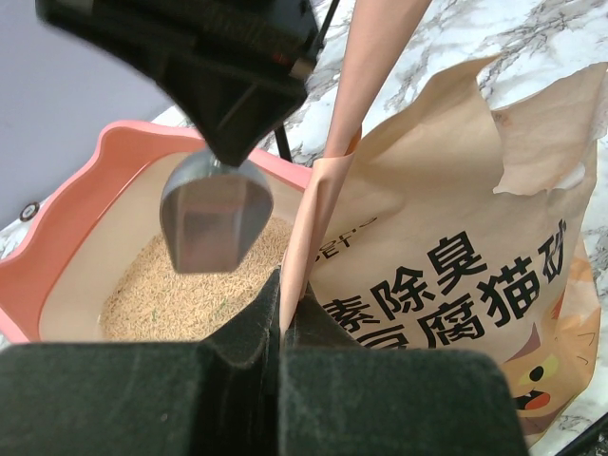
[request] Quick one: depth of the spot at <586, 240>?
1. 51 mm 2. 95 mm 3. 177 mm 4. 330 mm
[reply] 4
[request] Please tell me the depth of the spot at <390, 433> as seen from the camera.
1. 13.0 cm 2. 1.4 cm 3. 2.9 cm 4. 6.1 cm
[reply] 3
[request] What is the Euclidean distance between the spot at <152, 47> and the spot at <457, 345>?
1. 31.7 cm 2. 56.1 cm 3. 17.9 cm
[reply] 3
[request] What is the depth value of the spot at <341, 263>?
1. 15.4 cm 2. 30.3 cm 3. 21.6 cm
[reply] 1
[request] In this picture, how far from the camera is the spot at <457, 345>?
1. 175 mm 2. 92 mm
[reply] 1
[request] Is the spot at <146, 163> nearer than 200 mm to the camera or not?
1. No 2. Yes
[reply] 1
